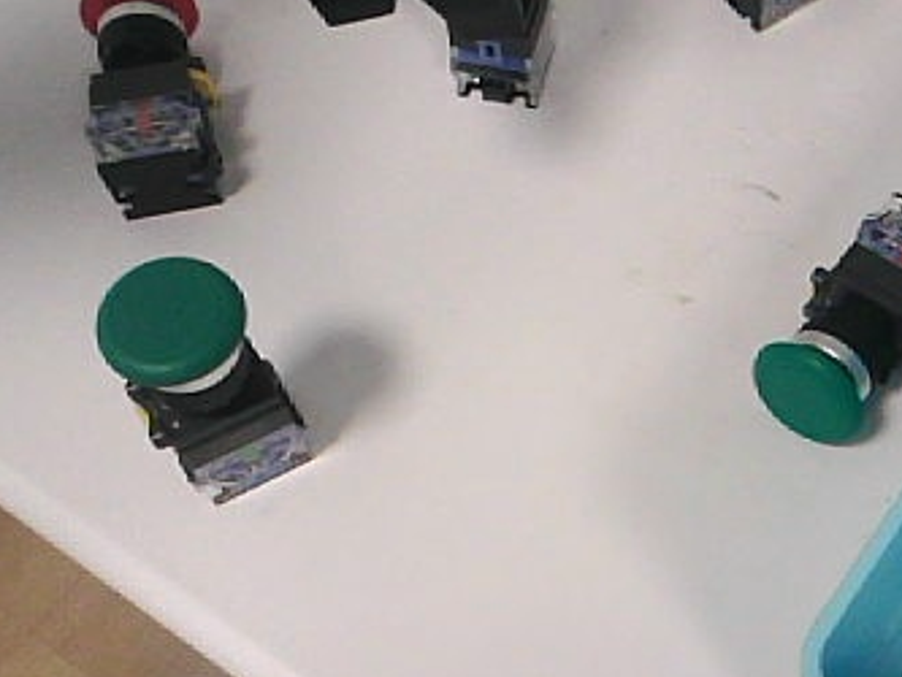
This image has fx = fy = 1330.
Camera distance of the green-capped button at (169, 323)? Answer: approximately 34.1 cm
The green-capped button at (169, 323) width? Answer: approximately 3.7 cm
